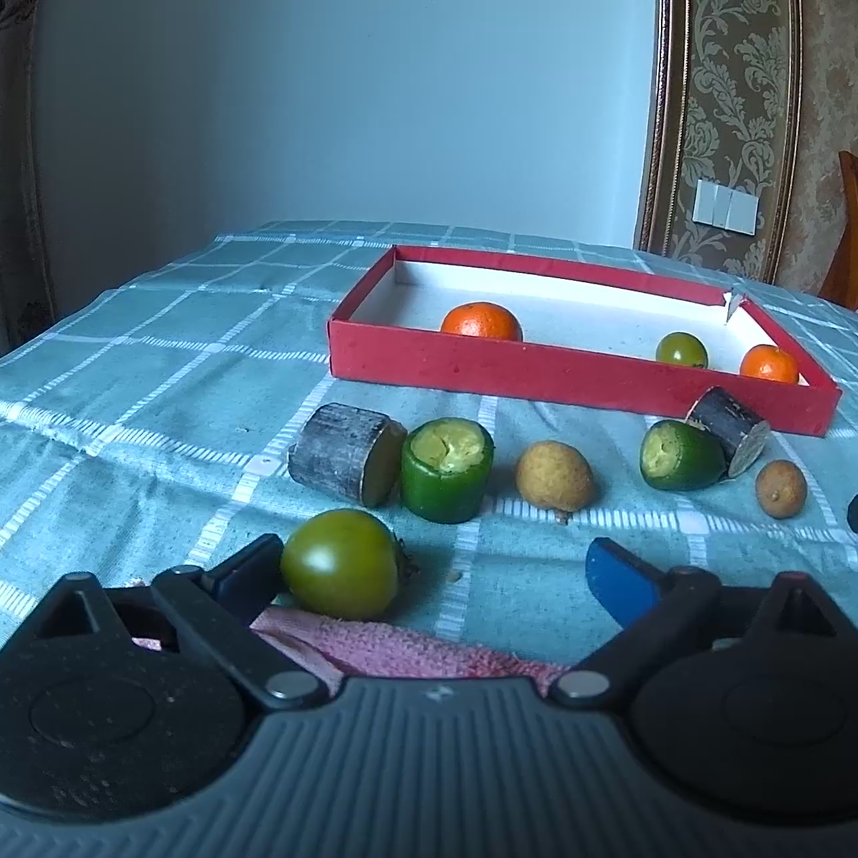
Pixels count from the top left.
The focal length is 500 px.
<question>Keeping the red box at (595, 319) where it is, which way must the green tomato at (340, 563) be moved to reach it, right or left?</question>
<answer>right</answer>
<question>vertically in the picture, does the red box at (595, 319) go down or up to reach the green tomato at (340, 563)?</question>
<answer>down</answer>
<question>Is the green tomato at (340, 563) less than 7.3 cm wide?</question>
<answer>yes</answer>
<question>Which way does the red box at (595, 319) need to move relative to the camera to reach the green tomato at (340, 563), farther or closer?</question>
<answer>closer</answer>
